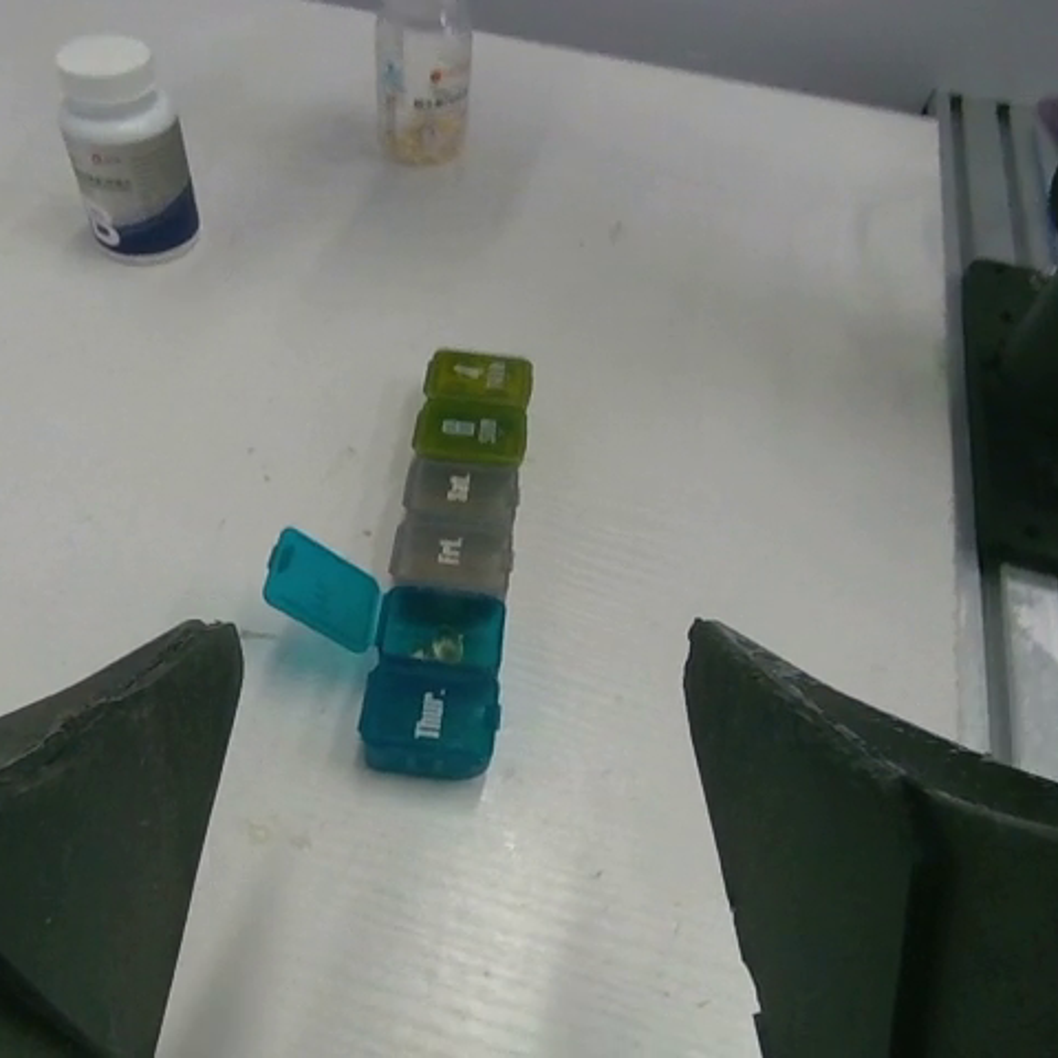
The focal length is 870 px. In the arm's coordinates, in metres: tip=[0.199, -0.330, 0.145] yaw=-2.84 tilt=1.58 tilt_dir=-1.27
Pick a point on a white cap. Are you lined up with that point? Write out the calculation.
White cap: at (100, 67)
Where the gripper would land, going straight down: (444, 883)
Gap right in the picture ≈ -0.150 m
Gap up in the picture ≈ 0.292 m
Picture right, in the arm's axes = (cos(yaw), sin(yaw)) = (cos(-2.84), sin(-2.84)) = (-0.955, -0.297)
Picture up, in the arm's axes = (-sin(yaw), cos(yaw)) = (0.297, -0.955)
Move = gap right × picture right + gap up × picture up = -0.150 × (-0.955, -0.297) + 0.292 × (0.297, -0.955) = (0.230, -0.234) m
New position = tip + move = (0.199, -0.330) + (0.230, -0.234) = (0.429, -0.564) m
Distance to move = √(0.230² + (-0.234)²) = 0.328 m
Lined up (within 0.02 m)? 0.328 ≥ 0.02, so no
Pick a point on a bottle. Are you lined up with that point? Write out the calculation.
Bottle: at (120, 126)
Where the gripper would land, going straight down: (444, 883)
Gap right in the picture ≈ -0.145 m
Gap up in the picture ≈ 0.284 m
Picture right, in the arm's axes = (cos(yaw), sin(yaw)) = (cos(-2.84), sin(-2.84)) = (-0.955, -0.297)
Picture up, in the arm's axes = (-sin(yaw), cos(yaw)) = (0.297, -0.955)
Move = gap right × picture right + gap up × picture up = -0.145 × (-0.955, -0.297) + 0.284 × (0.297, -0.955) = (0.223, -0.228) m
New position = tip + move = (0.199, -0.330) + (0.223, -0.228) = (0.422, -0.558) m
Distance to move = √(0.223² + (-0.228)²) = 0.319 m
Lined up (within 0.02 m)? 0.319 ≥ 0.02, so no
